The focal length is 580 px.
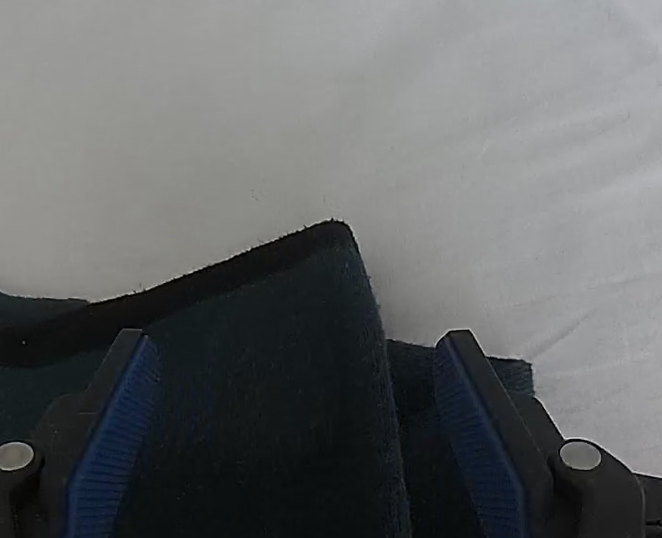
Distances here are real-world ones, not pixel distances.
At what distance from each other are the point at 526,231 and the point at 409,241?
0.135 feet

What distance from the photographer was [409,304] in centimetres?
18.3

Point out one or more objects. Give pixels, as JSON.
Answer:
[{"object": "dark green garment", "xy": [237, 432]}]

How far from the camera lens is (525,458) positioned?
8.1 cm

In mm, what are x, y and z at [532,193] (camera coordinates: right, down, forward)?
(73, -26, 200)

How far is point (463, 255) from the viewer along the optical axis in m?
0.19

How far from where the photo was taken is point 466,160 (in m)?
0.22

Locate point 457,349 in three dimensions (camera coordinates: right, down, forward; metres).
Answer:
(0.024, 0.016, 0.108)

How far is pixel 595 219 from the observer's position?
0.18m

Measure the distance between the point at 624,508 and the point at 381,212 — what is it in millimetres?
156

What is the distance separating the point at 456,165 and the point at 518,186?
0.03m

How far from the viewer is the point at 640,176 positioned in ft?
0.62

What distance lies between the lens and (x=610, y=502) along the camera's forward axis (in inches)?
2.73

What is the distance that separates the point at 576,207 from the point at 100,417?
166 millimetres

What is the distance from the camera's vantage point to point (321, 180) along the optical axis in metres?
0.23
